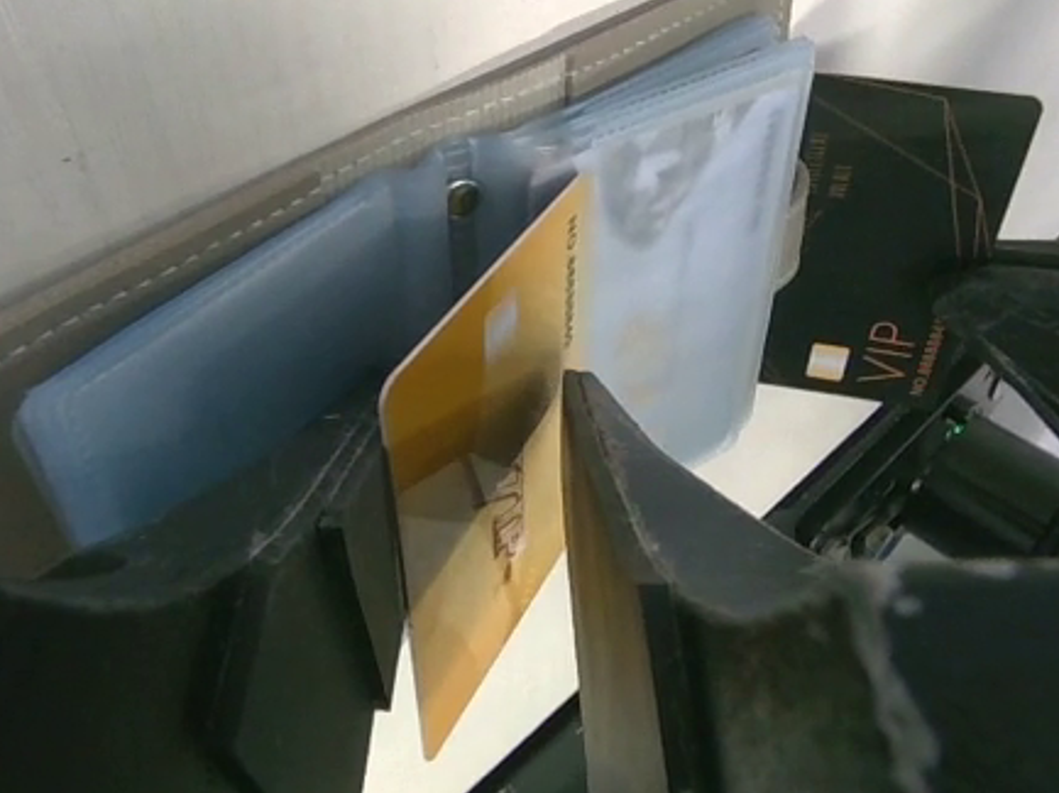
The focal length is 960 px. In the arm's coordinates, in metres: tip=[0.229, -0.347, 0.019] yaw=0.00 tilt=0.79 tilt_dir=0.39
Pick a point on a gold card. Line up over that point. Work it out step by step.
Gold card: at (470, 407)
Spot straight below the gripper: (482, 380)
Offset right in the picture ≈ -0.012 m
Offset up in the picture ≈ 0.008 m (as if seen from straight overhead; perspective puts the point's pixel below the landing spot)
Picture right, in the arm's axes = (cos(yaw), sin(yaw)) = (cos(0.00), sin(0.00)) = (1.000, 0.000)
Picture up, in the arm's axes = (-sin(yaw), cos(yaw)) = (0.000, 1.000)
Move = offset right × picture right + offset up × picture up = -0.012 × (1.000, 0.000) + 0.008 × (0.000, 1.000) = (-0.012, 0.008) m
New position = tip + move = (0.229, -0.347) + (-0.012, 0.008) = (0.217, -0.339) m
Length of the move = √((-0.012)² + 0.008²) = 0.014 m
Lined up to begin with (within 0.02 m)? 0.014 < 0.02, so yes
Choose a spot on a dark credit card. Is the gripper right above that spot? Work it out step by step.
Dark credit card: at (918, 162)
Spot straight below the gripper: (482, 380)
Offset right in the picture ≈ 0.100 m
Offset up in the picture ≈ 0.008 m
Picture right, in the arm's axes = (cos(yaw), sin(yaw)) = (cos(0.00), sin(0.00)) = (1.000, 0.000)
Picture up, in the arm's axes = (-sin(yaw), cos(yaw)) = (0.000, 1.000)
Move = offset right × picture right + offset up × picture up = 0.100 × (1.000, 0.000) + 0.008 × (0.000, 1.000) = (0.100, 0.008) m
New position = tip + move = (0.229, -0.347) + (0.100, 0.008) = (0.329, -0.339) m
Length of the move = √(0.100² + 0.008²) = 0.100 m
Lined up (within 0.02 m)? 0.100 ≥ 0.02, so no
